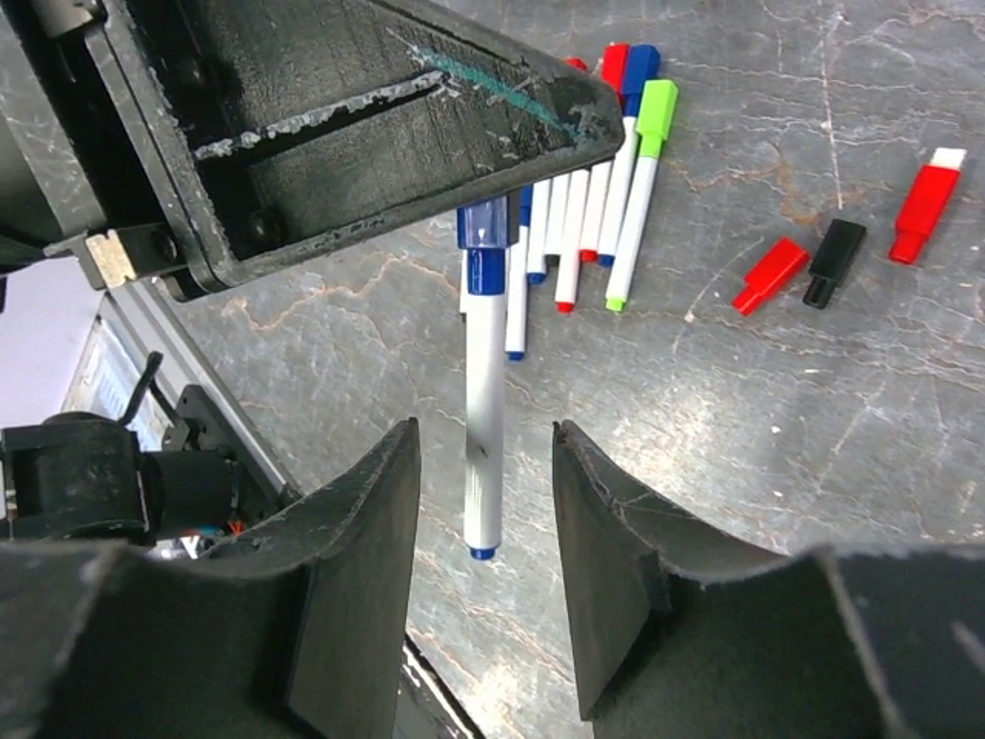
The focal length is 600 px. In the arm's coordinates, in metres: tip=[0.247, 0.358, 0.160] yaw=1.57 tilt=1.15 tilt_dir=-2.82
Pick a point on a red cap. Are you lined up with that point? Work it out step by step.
Red cap: pixel (788, 257)
Where the gripper would land if lowered straight down: (484, 439)
Error right in the picture ≈ 0.055 m
Error up in the picture ≈ 0.074 m
Picture right, in the arm's axes = (cos(yaw), sin(yaw)) = (cos(1.57), sin(1.57)) = (0.001, 1.000)
Picture up, in the arm's axes = (-sin(yaw), cos(yaw)) = (-1.000, 0.001)
Move = error right * picture right + error up * picture up = 0.055 * (0.001, 1.000) + 0.074 * (-1.000, 0.001) = (-0.074, 0.055) m
Goal = tip + move = (0.247, 0.358) + (-0.074, 0.055) = (0.173, 0.413) m
Distance to move = sqrt((-0.074)^2 + 0.055^2) = 0.092 m
Lined up (within 0.02 m)? 0.092 >= 0.02, so no
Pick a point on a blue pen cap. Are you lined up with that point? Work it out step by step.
Blue pen cap: pixel (484, 222)
Where the gripper would land if lowered straight down: (484, 439)
Error right in the picture ≈ 0.018 m
Error up in the picture ≈ 0.044 m
Picture right, in the arm's axes = (cos(yaw), sin(yaw)) = (cos(1.57), sin(1.57)) = (0.001, 1.000)
Picture up, in the arm's axes = (-sin(yaw), cos(yaw)) = (-1.000, 0.001)
Move = error right * picture right + error up * picture up = 0.018 * (0.001, 1.000) + 0.044 * (-1.000, 0.001) = (-0.044, 0.018) m
Goal = tip + move = (0.247, 0.358) + (-0.044, 0.018) = (0.203, 0.376) m
Distance to move = sqrt((-0.044)^2 + 0.018^2) = 0.048 m
Lined up (within 0.02 m)? 0.048 >= 0.02, so no
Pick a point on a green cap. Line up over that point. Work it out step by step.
Green cap: pixel (657, 103)
Where the gripper would land if lowered straight down: (484, 439)
Error right in the picture ≈ 0.007 m
Error up in the picture ≈ 0.157 m
Picture right, in the arm's axes = (cos(yaw), sin(yaw)) = (cos(1.57), sin(1.57)) = (0.001, 1.000)
Picture up, in the arm's axes = (-sin(yaw), cos(yaw)) = (-1.000, 0.001)
Move = error right * picture right + error up * picture up = 0.007 * (0.001, 1.000) + 0.157 * (-1.000, 0.001) = (-0.157, 0.007) m
Goal = tip + move = (0.247, 0.358) + (-0.157, 0.007) = (0.090, 0.365) m
Distance to move = sqrt((-0.157)^2 + 0.007^2) = 0.157 m
Lined up before the move (within 0.02 m)? 0.157 >= 0.02, so no
